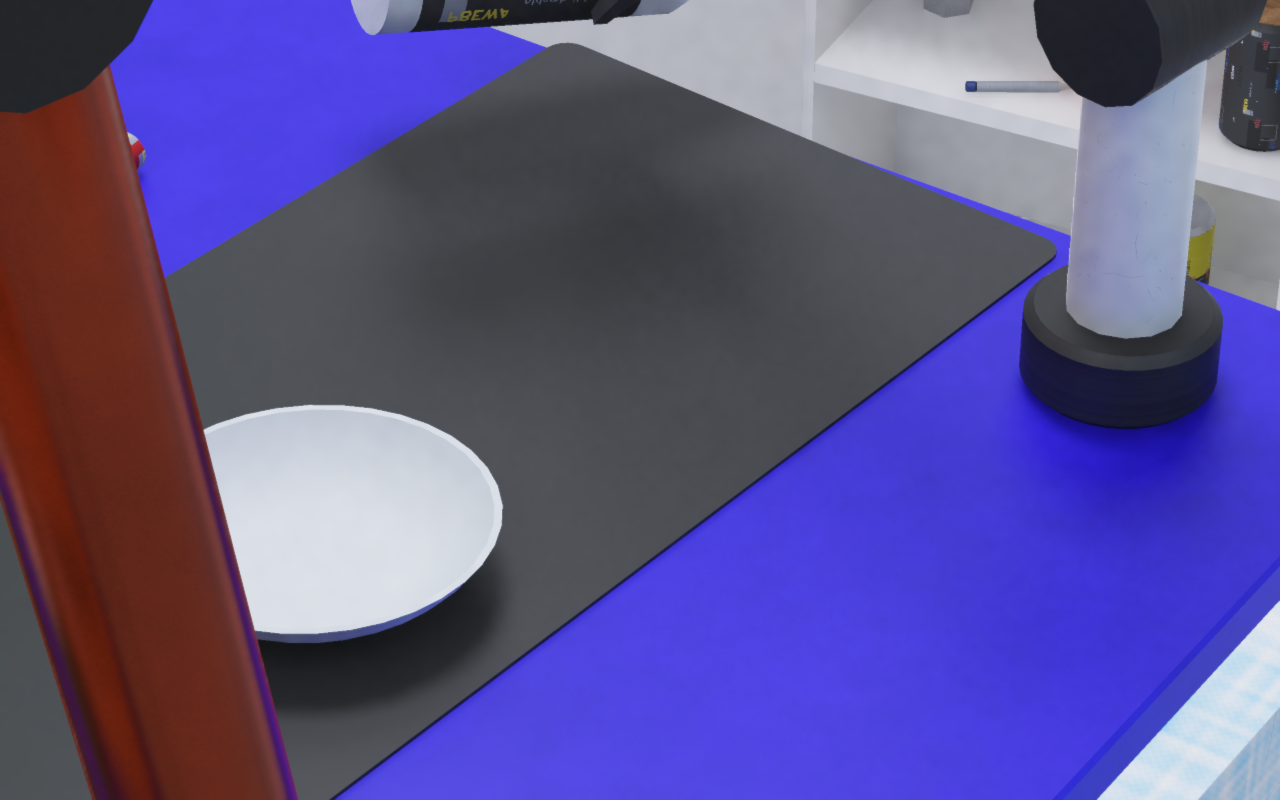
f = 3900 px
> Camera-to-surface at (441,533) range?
4.8ft.
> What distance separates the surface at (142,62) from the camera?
5.8ft.
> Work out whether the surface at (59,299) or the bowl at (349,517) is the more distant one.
The bowl at (349,517).
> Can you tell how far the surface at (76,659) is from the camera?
3.2ft.
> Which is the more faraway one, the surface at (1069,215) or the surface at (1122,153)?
The surface at (1069,215).
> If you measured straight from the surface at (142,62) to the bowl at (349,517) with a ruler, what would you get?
1.2ft.
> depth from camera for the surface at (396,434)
4.9ft.
